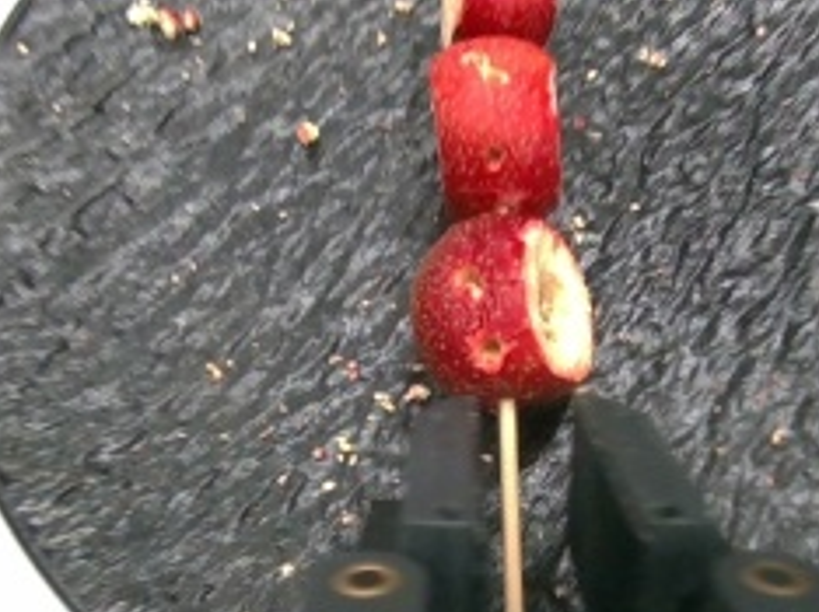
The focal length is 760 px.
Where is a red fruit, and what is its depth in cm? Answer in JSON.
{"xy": [502, 312], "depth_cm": 9.5}
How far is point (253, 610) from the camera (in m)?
0.110
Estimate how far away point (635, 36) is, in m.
0.158
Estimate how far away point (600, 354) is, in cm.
13.5
